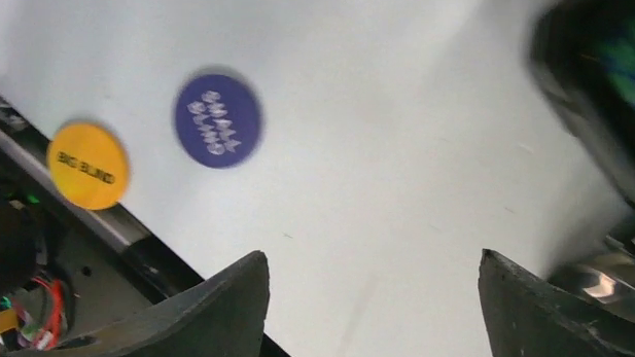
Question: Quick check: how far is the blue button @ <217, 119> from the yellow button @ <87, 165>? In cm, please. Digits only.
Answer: 8.4

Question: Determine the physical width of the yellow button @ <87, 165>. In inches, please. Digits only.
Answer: 1.9

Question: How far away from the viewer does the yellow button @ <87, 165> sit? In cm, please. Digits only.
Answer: 24.3

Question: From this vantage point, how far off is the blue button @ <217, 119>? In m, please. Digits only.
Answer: 0.225

